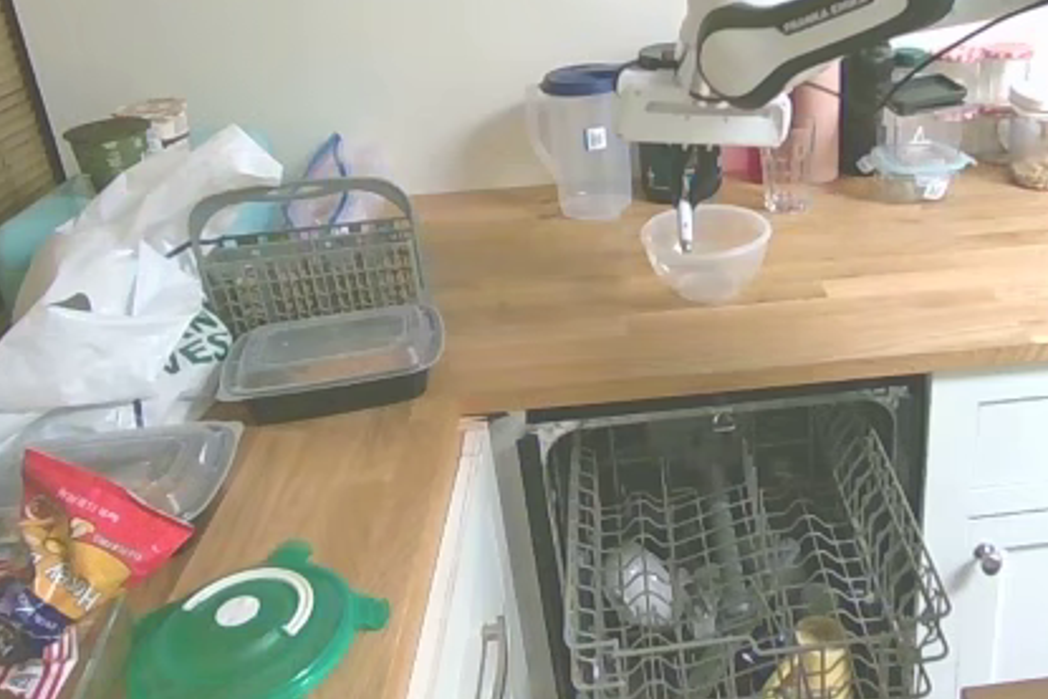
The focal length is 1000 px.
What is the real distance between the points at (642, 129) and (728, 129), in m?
0.10
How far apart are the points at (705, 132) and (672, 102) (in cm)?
5.8
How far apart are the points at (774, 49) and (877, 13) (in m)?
0.10
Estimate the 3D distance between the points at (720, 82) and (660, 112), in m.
0.18
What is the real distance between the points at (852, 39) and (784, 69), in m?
0.07
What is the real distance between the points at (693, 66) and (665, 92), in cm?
4.6
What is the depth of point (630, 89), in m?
1.09
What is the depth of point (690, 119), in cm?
112.0
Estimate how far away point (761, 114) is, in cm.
113.6
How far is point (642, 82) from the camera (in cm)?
108.9
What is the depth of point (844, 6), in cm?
85.5
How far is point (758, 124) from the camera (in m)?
1.14
